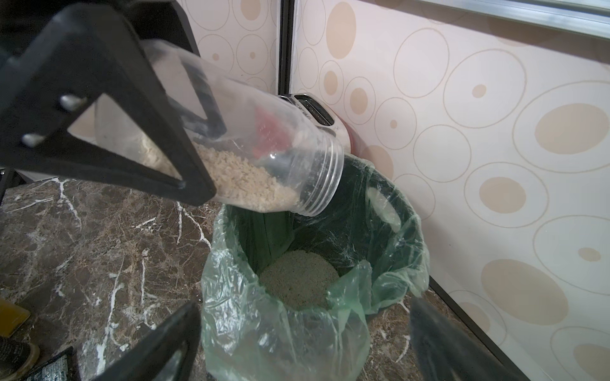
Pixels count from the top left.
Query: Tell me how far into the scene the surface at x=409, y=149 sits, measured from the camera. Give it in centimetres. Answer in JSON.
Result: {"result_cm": 45.6}
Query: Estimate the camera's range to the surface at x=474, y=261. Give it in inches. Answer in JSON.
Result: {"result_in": 16.0}
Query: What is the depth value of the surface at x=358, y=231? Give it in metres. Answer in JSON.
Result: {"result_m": 0.324}
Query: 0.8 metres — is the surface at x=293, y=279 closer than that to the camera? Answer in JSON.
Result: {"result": true}
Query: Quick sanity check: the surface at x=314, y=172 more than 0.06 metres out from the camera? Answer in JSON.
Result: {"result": true}
